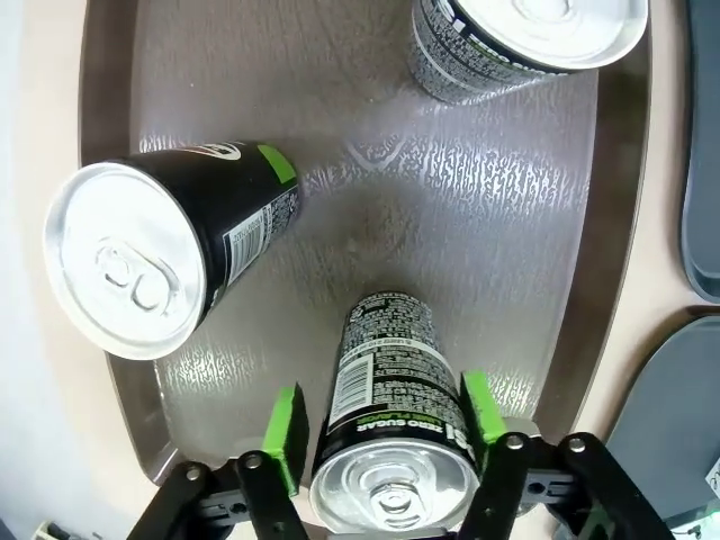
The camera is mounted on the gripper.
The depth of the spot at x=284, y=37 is 0.166 m.
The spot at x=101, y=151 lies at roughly 0.173 m from the camera.
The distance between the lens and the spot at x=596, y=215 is 0.192 m.
